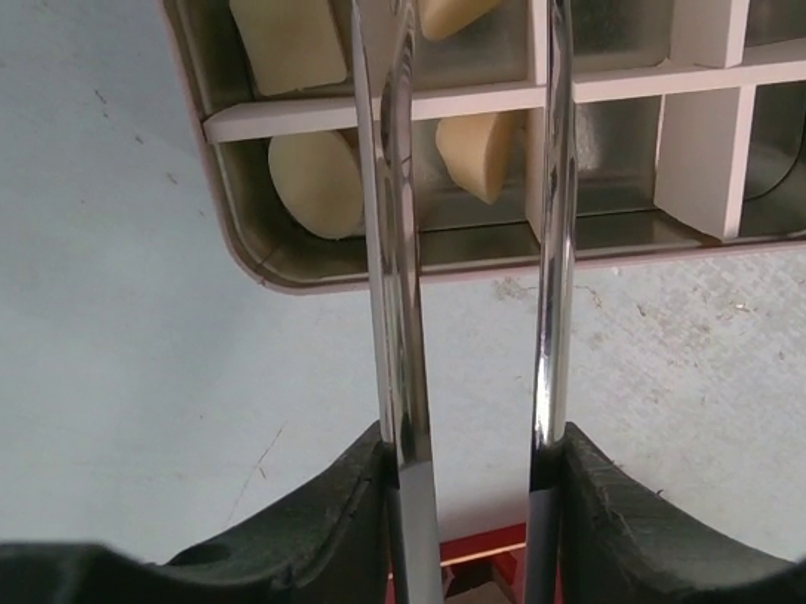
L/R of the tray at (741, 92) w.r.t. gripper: Right
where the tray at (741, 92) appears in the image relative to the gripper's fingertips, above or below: Above
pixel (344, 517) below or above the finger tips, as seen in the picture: Below
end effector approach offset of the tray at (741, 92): 8 centimeters
